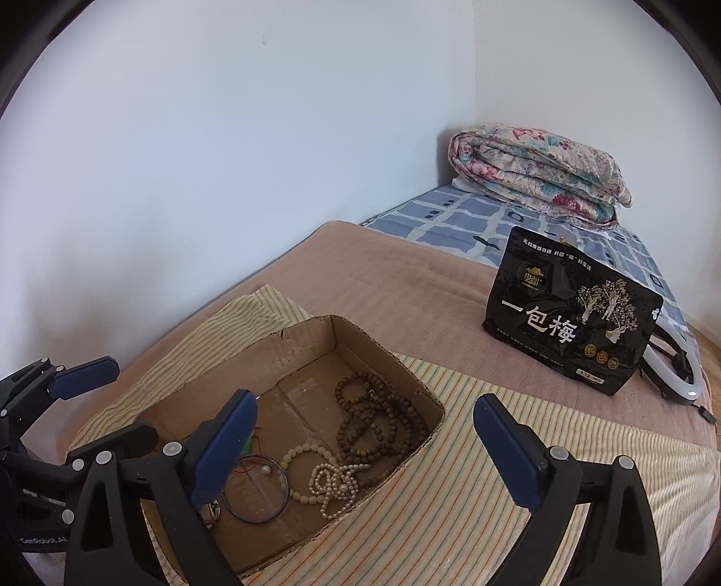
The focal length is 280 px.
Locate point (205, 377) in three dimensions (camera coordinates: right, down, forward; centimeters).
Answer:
(-15.4, 6.4, 23.5)

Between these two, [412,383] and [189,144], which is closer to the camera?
[412,383]

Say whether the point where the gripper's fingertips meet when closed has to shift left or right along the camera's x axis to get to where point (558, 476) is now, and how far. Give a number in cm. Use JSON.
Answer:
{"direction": "right", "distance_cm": 5.2}

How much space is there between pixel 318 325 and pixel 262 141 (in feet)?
1.136

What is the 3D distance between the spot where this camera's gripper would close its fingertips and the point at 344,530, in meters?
0.159

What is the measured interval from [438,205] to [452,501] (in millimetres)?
843

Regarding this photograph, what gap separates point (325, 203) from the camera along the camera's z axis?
0.586 meters

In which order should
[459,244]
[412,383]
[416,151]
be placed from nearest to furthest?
[412,383], [459,244], [416,151]

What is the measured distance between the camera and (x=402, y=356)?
1.088 feet

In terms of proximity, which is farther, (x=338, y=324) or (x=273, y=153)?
(x=273, y=153)

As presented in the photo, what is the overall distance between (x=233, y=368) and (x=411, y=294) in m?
0.288

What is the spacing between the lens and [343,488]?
8.00 inches

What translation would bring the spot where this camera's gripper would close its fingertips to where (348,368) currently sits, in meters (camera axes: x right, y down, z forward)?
(-0.018, 0.026, 0.181)

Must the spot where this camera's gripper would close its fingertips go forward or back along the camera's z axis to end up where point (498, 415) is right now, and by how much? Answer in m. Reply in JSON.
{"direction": "back", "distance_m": 0.043}

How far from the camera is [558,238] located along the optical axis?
672 mm

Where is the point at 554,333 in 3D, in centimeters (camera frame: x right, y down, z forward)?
(24.7, 2.6, 29.3)

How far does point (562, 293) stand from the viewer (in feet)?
0.920

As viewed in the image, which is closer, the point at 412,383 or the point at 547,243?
the point at 412,383

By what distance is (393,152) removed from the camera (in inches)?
27.92

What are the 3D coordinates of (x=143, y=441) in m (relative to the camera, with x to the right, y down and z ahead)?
(-0.110, 0.064, 0.095)

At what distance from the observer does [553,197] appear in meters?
0.781

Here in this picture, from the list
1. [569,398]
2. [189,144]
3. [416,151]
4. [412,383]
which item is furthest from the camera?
[416,151]

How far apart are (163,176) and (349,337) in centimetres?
34.8

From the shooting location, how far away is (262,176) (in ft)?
1.398

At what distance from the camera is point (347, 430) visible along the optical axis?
250 millimetres

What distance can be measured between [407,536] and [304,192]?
581mm

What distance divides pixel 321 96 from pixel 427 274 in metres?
0.422
